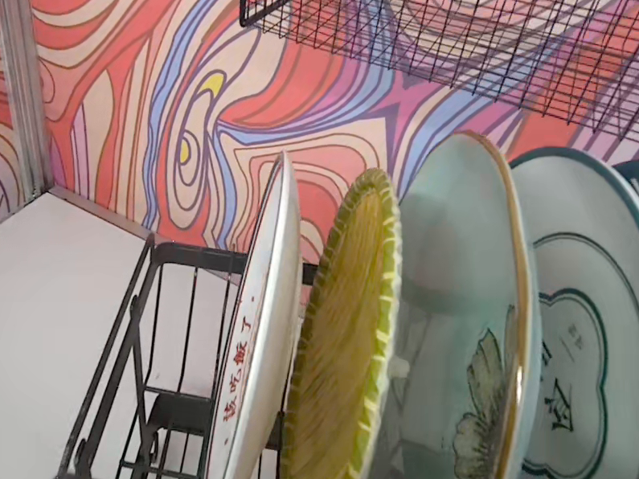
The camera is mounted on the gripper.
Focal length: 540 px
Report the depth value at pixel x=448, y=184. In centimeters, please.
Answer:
28.2 cm
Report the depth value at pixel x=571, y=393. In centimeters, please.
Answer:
26.7 cm
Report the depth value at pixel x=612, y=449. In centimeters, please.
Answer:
23.9 cm
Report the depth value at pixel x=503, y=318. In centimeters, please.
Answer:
22.7 cm
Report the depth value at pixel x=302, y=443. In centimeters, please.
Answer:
28.3 cm
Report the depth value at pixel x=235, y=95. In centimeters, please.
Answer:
61.9 cm
